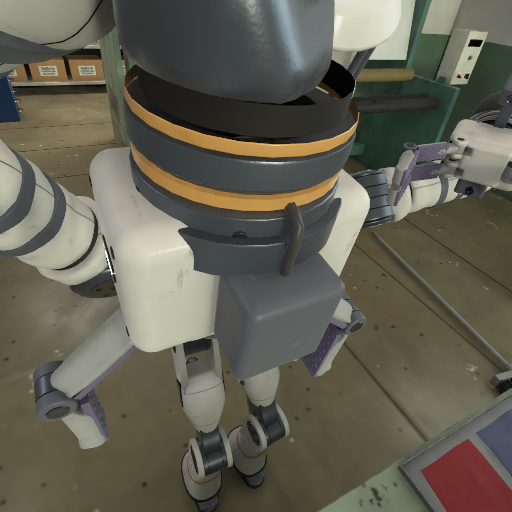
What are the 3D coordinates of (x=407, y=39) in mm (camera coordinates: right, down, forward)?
(1173, -1676, 2743)

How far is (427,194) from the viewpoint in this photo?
64.4cm

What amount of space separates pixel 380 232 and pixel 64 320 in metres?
2.052

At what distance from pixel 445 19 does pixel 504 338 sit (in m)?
2.898

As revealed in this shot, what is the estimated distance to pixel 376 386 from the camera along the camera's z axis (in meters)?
1.545

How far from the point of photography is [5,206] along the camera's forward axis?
10.47 inches

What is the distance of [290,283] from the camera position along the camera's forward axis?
0.097 m

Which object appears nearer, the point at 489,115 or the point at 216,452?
the point at 489,115

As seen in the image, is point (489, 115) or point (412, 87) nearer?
point (489, 115)

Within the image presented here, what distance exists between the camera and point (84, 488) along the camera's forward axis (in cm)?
115.3

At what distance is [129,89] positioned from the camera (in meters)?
0.093

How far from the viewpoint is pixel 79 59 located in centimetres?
435.5

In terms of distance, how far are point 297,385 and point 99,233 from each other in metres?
1.311

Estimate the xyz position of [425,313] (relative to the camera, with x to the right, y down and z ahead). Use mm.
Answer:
(923, 313, 1928)

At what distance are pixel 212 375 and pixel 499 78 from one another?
354.6cm

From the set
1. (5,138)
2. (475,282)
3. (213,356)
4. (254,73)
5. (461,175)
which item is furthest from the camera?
(5,138)

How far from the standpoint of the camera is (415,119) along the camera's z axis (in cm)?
286.4

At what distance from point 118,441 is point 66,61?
196.88 inches

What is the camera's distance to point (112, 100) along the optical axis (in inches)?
116.41

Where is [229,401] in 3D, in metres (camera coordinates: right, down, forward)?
(-0.107, 0.588, 1.432)

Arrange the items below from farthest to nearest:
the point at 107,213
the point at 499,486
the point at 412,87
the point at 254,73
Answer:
the point at 412,87 → the point at 499,486 → the point at 107,213 → the point at 254,73

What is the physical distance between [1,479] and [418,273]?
2205 millimetres

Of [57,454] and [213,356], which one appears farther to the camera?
[57,454]
